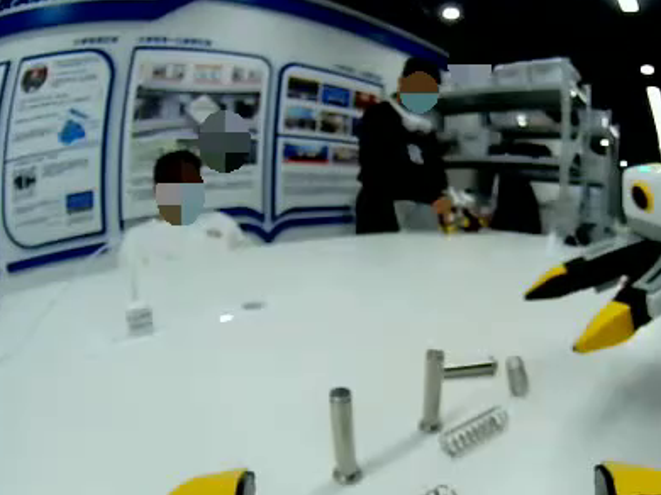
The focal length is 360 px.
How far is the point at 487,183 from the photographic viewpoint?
3.064 meters

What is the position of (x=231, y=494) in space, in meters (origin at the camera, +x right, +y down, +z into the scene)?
(-0.033, 0.066, 0.082)

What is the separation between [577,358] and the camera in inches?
11.45

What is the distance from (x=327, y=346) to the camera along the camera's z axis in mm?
363

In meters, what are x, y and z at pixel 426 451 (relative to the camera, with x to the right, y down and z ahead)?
(0.055, 0.126, 0.191)

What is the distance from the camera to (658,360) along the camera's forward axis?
25.6 centimetres

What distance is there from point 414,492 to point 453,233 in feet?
4.619

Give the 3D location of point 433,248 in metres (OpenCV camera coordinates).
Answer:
(0.303, 0.000, 1.040)

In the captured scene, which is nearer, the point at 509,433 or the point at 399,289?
the point at 509,433

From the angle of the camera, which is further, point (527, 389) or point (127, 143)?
point (127, 143)

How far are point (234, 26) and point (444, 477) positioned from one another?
2571 millimetres

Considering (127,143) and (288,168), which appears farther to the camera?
(288,168)

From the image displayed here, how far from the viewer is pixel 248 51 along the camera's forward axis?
2110mm

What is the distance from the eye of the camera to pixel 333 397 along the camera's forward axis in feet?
0.540

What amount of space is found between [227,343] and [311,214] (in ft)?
7.394

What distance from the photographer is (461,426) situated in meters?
0.197

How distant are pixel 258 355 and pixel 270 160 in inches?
85.24

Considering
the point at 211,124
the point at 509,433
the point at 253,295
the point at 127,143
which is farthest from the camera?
the point at 211,124

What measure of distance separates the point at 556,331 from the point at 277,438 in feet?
1.157

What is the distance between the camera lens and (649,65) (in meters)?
2.425

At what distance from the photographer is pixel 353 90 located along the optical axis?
2640 mm

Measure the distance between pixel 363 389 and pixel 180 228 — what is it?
1.191m

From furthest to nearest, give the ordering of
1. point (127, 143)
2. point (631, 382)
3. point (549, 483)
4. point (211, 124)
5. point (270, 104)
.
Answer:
point (270, 104) > point (211, 124) > point (127, 143) > point (631, 382) > point (549, 483)
